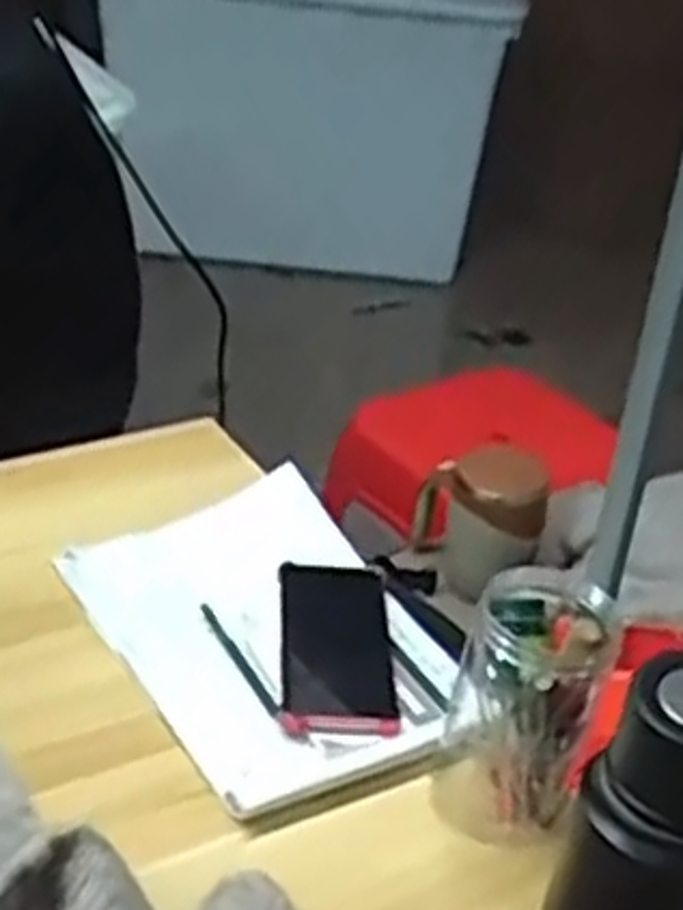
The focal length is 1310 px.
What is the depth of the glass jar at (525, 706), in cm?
77.2
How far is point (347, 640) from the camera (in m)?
0.895
